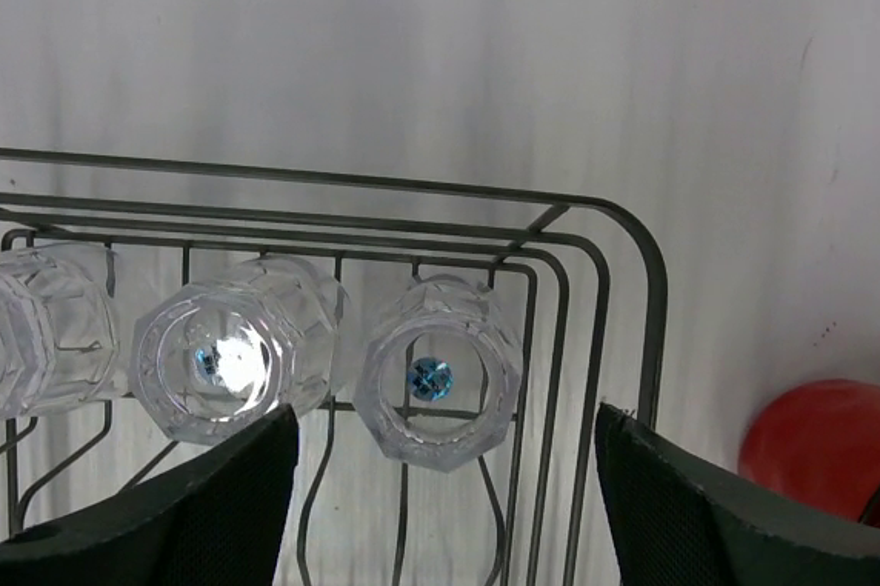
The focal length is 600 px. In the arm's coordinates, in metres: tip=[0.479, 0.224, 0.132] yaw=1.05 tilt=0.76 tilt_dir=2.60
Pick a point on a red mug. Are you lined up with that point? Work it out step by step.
Red mug: at (846, 446)
Going straight down, the gripper lands at: (440, 352)
Offset right in the picture ≈ 0.144 m
Offset up in the picture ≈ -0.027 m
Picture right, in the arm's axes = (cos(yaw), sin(yaw)) = (cos(1.05), sin(1.05)) = (0.498, 0.867)
Picture up, in the arm's axes = (-sin(yaw), cos(yaw)) = (-0.867, 0.498)
Move = offset right × picture right + offset up × picture up = 0.144 × (0.498, 0.867) + (-0.027) × (-0.867, 0.498) = (0.095, 0.111) m
Target = tip + move = (0.479, 0.224) + (0.095, 0.111) = (0.574, 0.335) m
Distance to move = √(0.095² + 0.111²) = 0.146 m
Lined up (within 0.02 m)? 0.146 ≥ 0.02, so no
